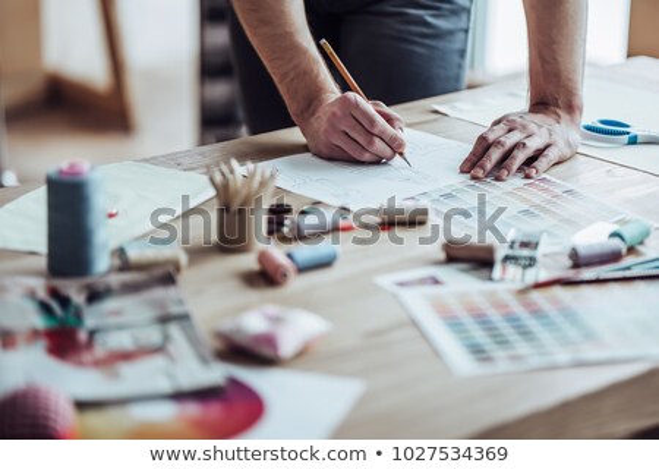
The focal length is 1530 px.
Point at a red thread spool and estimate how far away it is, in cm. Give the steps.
Position in the image: (277, 266)
Edge pixels: (261, 251), (293, 277)
Size in pixels = sqrt((293 - 261)^2 + (277 - 251)^2) = 41 px
True size ≈ 3.8 cm
Distance from the camera = focal length * true size / size in pixels = 1530 * 3.8 / 41 = 141.8 cm
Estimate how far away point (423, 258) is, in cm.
147.0
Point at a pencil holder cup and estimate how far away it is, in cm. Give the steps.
Position in the image: (240, 204)
Edge pixels: (237, 251), (248, 163)
Size in pixels = sqrt((248 - 237)^2 + (251 - 163)^2) = 89 px
True size ≈ 8.5 cm
Distance from the camera = focal length * true size / size in pixels = 1530 * 8.5 / 89 = 146.1 cm
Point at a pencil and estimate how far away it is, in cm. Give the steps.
Position in the image: (349, 78)
Edge pixels: (321, 40), (410, 166)
Size in pixels = sqrt((410 - 321)^2 + (166 - 40)^2) = 154 px
True size ≈ 17.6 cm
Distance from the camera = focal length * true size / size in pixels = 1530 * 17.6 / 154 = 174.9 cm
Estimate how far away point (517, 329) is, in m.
1.328
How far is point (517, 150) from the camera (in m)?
1.718
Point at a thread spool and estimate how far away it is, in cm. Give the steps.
Position in the image: (76, 222)
Edge pixels: (73, 163), (79, 276)
Size in pixels = sqrt((79 - 73)^2 + (276 - 163)^2) = 113 px
True size ≈ 10.1 cm
Distance from the camera = focal length * true size / size in pixels = 1530 * 10.1 / 113 = 136.8 cm
